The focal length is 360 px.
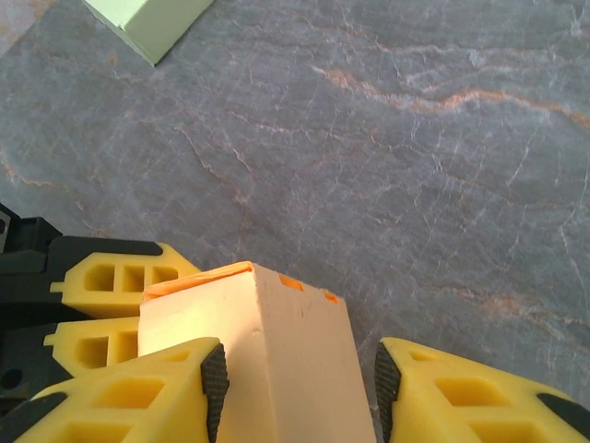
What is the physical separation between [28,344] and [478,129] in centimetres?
21.9

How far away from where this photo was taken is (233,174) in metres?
0.245

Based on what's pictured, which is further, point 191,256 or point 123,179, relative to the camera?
point 123,179

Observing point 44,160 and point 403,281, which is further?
point 44,160

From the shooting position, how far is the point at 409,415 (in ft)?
0.221

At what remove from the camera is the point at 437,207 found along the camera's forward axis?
7.40 inches

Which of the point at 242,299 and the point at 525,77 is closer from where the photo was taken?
the point at 242,299

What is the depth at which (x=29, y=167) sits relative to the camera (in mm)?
340

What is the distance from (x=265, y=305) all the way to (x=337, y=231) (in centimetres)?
10.8

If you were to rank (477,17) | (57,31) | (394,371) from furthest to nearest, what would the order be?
(57,31) > (477,17) > (394,371)

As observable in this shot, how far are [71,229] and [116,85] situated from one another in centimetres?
13.7

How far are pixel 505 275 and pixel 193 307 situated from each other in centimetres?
14.1

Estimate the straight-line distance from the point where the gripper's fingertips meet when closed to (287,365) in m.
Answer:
0.013

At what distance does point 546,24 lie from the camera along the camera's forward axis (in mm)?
195

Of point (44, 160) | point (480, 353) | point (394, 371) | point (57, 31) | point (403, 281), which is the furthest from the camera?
point (57, 31)

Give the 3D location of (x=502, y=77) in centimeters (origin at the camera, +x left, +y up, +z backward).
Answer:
(-11.2, 7.7, -19.6)

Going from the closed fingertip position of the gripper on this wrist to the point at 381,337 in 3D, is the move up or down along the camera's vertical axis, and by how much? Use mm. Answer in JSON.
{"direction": "down", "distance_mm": 24}

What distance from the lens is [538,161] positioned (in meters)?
0.176

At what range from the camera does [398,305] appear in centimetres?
18.1

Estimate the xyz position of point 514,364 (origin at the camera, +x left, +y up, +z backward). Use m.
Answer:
(-0.094, -0.063, -0.156)

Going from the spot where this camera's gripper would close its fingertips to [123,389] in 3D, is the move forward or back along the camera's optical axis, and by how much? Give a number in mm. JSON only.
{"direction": "back", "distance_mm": 24}

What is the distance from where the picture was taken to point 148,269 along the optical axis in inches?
5.61

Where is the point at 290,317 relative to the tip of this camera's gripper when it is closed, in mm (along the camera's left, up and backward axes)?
(3, 4, -22)

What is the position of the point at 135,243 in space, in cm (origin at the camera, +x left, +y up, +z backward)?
(6.6, -1.0, -14.5)

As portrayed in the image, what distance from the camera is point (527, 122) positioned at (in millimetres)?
184

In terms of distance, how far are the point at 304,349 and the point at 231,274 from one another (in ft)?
0.117

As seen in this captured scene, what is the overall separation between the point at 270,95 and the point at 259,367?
0.667 feet
